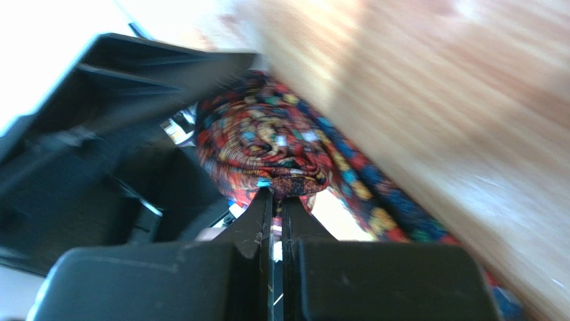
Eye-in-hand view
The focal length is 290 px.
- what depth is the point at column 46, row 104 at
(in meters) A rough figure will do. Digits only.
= 0.11
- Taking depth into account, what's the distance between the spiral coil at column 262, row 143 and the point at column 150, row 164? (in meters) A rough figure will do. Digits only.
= 0.09
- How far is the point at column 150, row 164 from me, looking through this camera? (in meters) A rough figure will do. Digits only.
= 0.18
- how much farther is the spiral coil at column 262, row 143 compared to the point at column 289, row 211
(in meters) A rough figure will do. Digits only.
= 0.02
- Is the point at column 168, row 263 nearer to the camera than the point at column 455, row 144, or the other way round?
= point at column 168, row 263
